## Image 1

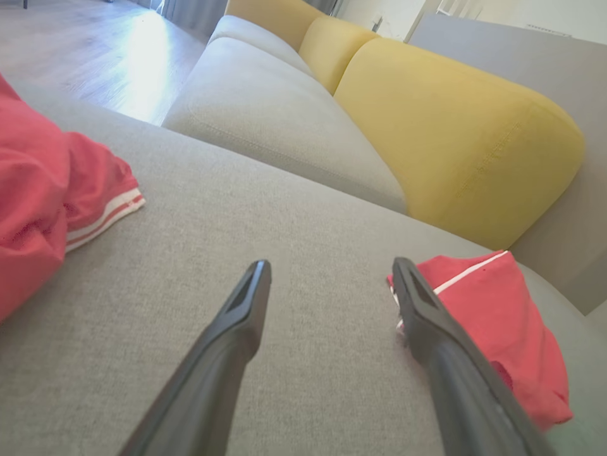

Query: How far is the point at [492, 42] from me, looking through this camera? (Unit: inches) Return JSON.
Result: {"estimate_in": 44.4}
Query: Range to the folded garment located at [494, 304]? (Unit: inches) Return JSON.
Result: {"estimate_in": 10.1}
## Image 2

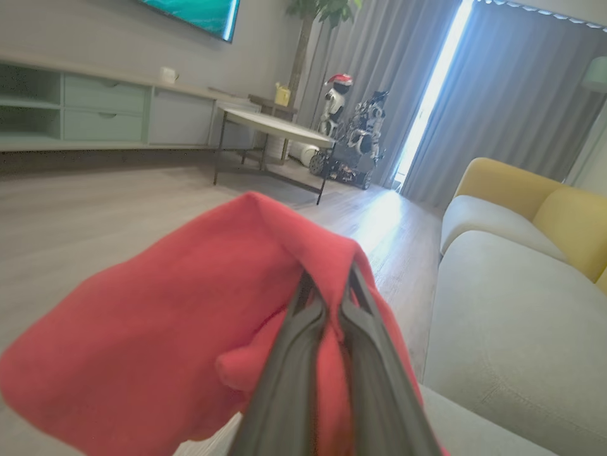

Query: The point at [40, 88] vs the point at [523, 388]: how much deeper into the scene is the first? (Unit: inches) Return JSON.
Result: {"estimate_in": 39.0}
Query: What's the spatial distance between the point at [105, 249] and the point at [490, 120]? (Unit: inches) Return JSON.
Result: {"estimate_in": 137.0}
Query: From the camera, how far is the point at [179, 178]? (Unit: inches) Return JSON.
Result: {"estimate_in": 78.6}
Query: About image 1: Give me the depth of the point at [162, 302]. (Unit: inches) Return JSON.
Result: {"estimate_in": 7.7}
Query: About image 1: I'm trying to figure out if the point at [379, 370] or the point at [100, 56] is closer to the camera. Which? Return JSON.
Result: {"estimate": "point at [379, 370]"}
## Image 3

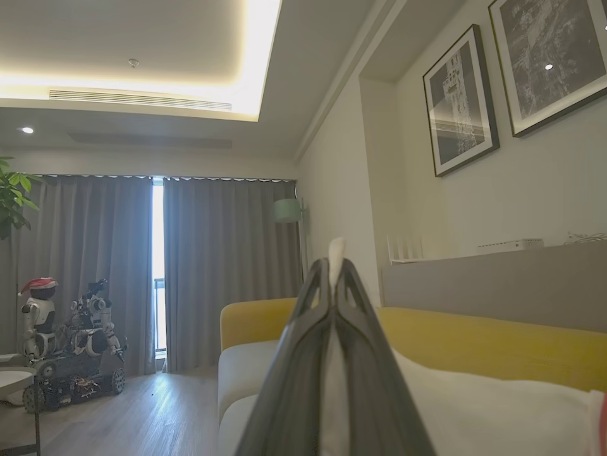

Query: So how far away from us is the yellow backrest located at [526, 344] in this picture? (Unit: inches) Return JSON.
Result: {"estimate_in": 24.9}
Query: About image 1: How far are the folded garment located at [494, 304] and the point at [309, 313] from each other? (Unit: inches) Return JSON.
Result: {"estimate_in": 6.5}
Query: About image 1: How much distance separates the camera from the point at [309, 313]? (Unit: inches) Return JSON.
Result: {"estimate_in": 9.2}
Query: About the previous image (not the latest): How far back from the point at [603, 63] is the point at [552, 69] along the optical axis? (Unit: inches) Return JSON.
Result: {"estimate_in": 21.5}
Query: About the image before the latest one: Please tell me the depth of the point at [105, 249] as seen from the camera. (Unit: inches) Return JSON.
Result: {"estimate_in": 43.7}
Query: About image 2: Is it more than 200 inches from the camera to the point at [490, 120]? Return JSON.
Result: {"estimate": false}
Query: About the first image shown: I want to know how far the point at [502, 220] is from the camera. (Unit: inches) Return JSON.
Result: {"estimate_in": 29.2}
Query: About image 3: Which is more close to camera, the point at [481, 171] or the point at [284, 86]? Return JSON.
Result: {"estimate": "point at [481, 171]"}
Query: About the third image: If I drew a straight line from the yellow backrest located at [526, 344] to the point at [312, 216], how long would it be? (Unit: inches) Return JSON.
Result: {"estimate_in": 104.0}
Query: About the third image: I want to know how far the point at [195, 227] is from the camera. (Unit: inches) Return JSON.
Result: {"estimate_in": 140.1}
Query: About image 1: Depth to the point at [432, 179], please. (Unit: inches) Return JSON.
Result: {"estimate_in": 29.8}
